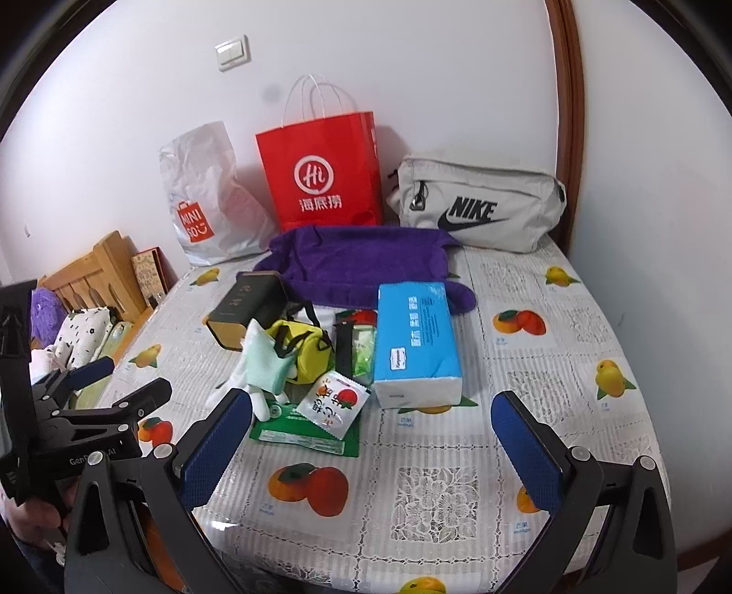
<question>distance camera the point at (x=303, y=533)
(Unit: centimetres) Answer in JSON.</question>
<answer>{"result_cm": 19.5}</answer>
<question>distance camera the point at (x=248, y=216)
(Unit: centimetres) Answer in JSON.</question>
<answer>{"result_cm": 55.9}</answer>
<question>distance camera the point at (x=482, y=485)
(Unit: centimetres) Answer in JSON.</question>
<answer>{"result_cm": 21.3}</answer>
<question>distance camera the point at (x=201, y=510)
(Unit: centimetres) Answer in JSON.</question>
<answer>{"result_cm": 20.5}</answer>
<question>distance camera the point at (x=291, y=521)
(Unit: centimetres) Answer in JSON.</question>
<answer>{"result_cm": 20.5}</answer>
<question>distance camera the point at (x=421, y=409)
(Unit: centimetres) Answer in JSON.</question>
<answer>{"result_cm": 29.1}</answer>
